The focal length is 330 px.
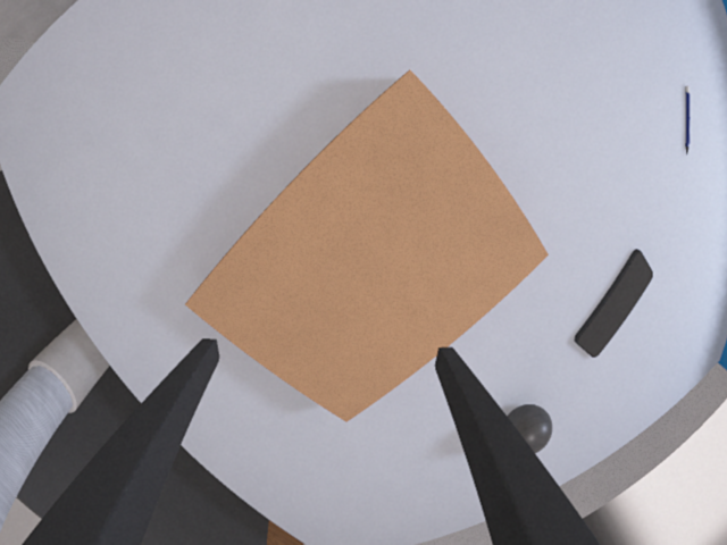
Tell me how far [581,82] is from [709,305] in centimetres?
53.8

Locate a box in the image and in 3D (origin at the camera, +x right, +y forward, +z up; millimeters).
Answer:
(373, 256), at (7, 239, 12)

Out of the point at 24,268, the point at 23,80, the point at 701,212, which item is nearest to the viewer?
the point at 23,80

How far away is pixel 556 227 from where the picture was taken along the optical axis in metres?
0.29

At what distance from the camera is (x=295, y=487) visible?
395 millimetres

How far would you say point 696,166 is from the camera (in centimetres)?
27.8

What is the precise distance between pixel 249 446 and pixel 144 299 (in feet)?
0.72

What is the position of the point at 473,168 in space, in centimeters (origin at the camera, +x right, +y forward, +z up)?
(8.0, 22.2, 7.4)

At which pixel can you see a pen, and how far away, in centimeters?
(687, 134), 25.5 centimeters

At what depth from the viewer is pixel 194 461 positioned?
1.865ft

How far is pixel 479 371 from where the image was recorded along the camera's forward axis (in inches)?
13.43

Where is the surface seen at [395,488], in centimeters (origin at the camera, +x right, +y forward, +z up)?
(5.3, 41.7, -31.9)

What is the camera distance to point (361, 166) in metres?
0.21

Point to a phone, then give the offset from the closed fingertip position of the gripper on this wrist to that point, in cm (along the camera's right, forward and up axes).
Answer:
(615, 304), offset (32.3, 20.6, -0.9)

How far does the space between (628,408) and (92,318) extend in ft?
2.71

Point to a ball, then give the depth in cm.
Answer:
[533,425], 32.3 cm

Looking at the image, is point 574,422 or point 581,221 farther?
point 574,422

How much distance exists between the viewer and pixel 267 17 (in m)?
0.19

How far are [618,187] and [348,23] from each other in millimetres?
312

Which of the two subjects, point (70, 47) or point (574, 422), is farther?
point (574, 422)

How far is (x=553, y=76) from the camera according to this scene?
0.757 feet
